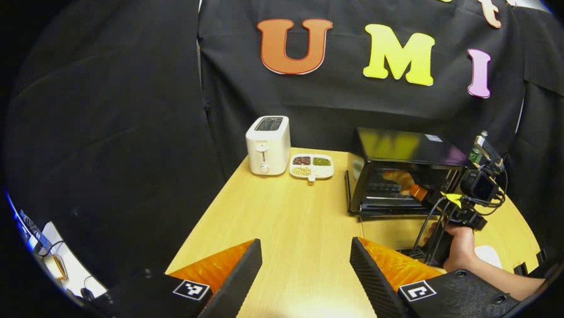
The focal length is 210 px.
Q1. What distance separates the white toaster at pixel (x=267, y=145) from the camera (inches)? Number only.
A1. 23.4

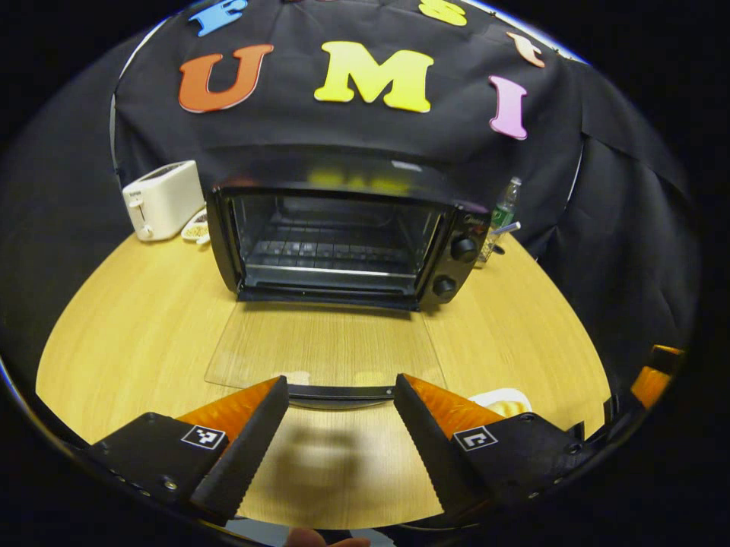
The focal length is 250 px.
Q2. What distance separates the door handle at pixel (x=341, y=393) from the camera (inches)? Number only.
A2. 8.8

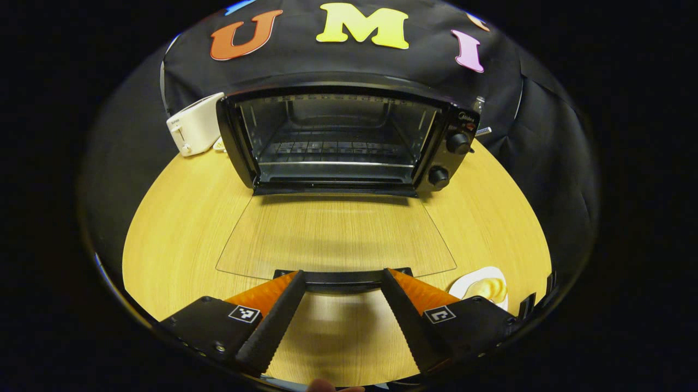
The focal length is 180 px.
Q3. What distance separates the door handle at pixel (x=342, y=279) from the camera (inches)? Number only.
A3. 6.2

